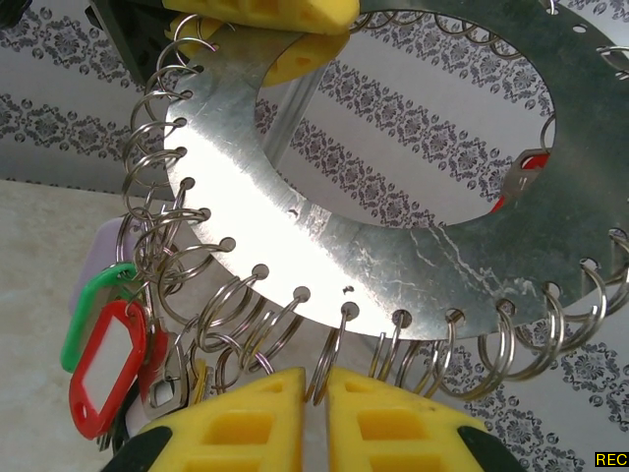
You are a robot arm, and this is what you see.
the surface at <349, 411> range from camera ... 6.9 centimetres
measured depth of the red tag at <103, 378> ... 11.4 centimetres
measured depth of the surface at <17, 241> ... 46.8 centimetres
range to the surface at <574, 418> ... 49.2 centimetres
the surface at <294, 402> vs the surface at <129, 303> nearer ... the surface at <294, 402>
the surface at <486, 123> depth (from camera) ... 58.9 centimetres
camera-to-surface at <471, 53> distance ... 61.0 centimetres
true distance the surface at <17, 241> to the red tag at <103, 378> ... 46.8 centimetres
